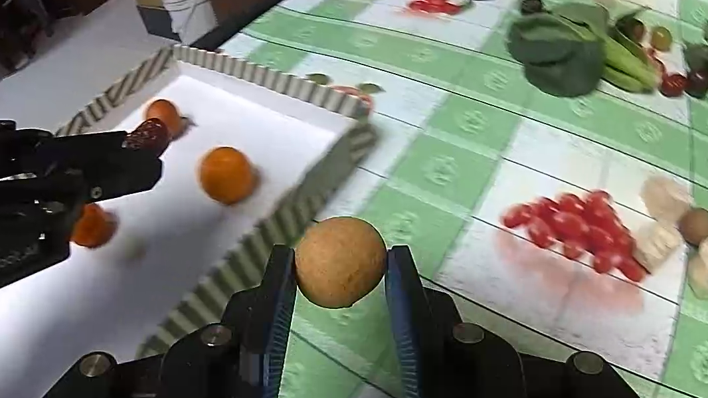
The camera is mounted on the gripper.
> If the brown fruit at <339, 257> slides right in the image, does the sideways gap between it and the small orange at <95, 224> get smaller?
A. yes
B. no
B
> For a narrow frame that holds only half the photo, left or right, which half should go in so the small orange at <95, 224> is excluded?
A. left
B. right
B
